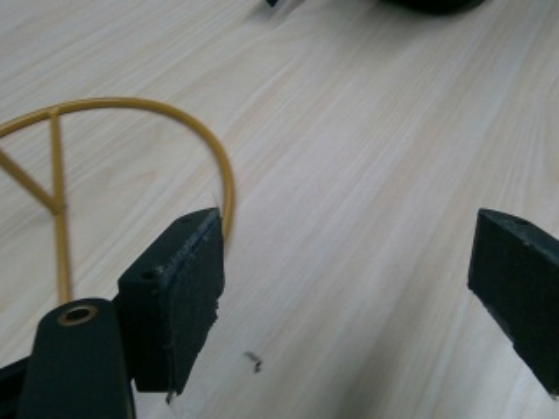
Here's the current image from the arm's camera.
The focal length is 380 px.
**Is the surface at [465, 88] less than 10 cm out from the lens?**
No

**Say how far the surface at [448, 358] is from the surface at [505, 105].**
14.5 cm

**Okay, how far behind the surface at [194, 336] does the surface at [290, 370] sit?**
5.6 cm

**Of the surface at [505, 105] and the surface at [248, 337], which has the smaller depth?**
The surface at [248, 337]

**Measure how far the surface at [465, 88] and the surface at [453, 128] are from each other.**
3.5 cm

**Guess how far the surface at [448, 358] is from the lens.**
13.2 cm

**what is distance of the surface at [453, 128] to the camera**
19.3 cm

